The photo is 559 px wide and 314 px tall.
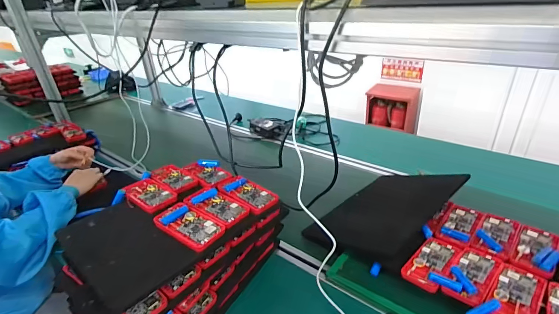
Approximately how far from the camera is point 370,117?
2.446 metres

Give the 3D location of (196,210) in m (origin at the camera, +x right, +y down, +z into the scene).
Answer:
(-0.151, 0.098, 0.573)

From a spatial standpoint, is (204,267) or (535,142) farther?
(535,142)

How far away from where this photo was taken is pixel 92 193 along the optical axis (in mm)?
940

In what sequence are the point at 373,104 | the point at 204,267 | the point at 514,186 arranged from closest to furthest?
the point at 204,267 < the point at 514,186 < the point at 373,104

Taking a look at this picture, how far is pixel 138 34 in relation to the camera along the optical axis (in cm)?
82.6

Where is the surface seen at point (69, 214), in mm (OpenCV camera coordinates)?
(-526, 145, 795)

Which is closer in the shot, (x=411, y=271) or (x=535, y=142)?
(x=411, y=271)

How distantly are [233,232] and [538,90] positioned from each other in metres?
1.851

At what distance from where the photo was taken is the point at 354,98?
2.363 metres

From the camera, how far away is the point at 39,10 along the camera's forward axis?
52.06 inches

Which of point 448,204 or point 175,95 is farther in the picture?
point 175,95

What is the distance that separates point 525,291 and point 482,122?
165.7 cm

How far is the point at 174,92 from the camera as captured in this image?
1650 mm

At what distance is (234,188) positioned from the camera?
63.8cm

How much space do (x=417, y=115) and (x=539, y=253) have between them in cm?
181.9

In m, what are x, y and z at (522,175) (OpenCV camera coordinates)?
(0.591, 0.047, 0.751)

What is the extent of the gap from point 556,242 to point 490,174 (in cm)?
26.1

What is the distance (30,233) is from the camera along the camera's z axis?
0.724 m

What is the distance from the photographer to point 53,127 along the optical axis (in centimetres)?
126.8

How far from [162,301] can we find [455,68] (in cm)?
196.2

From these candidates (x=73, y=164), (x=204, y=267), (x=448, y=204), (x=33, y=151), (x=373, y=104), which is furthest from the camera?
(x=373, y=104)

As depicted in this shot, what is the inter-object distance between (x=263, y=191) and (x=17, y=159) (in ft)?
3.411
